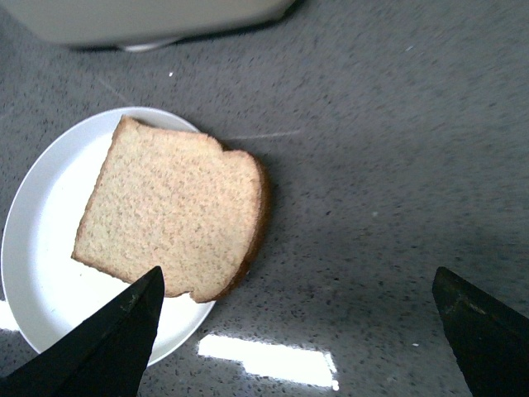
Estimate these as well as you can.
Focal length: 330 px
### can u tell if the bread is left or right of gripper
left

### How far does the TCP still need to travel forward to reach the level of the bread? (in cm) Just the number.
10.3

